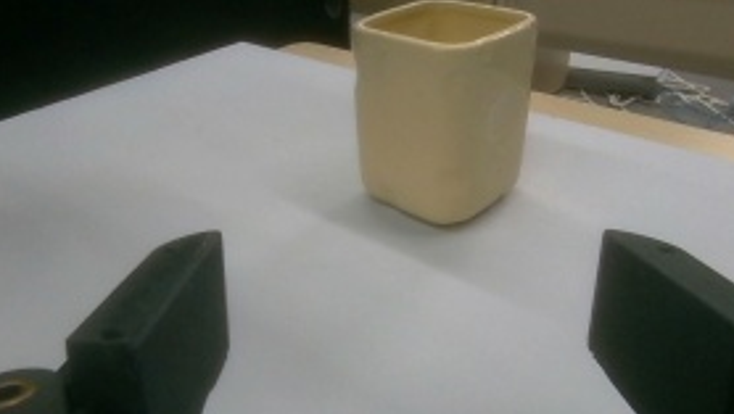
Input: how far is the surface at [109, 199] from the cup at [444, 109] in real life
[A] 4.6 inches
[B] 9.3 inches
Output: B
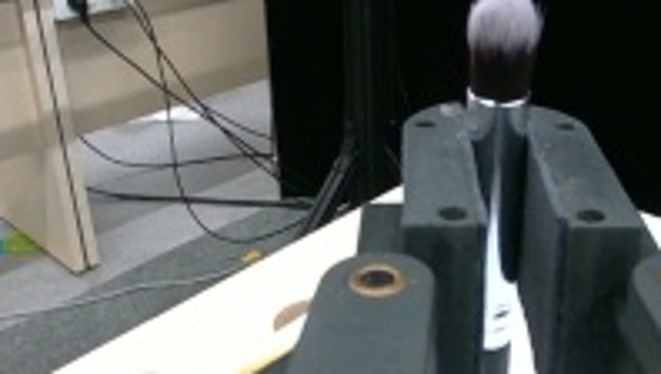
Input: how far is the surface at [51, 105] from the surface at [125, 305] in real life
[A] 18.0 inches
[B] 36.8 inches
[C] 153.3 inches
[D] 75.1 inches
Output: A
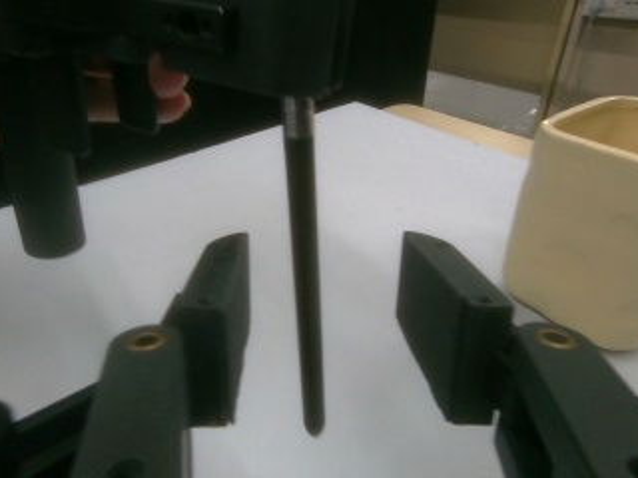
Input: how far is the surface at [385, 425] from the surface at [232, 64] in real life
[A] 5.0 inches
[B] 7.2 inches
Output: B
